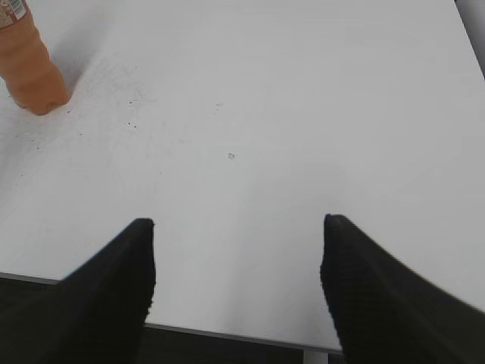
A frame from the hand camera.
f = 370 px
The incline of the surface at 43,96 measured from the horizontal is 88 deg.
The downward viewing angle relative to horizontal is 56 deg.
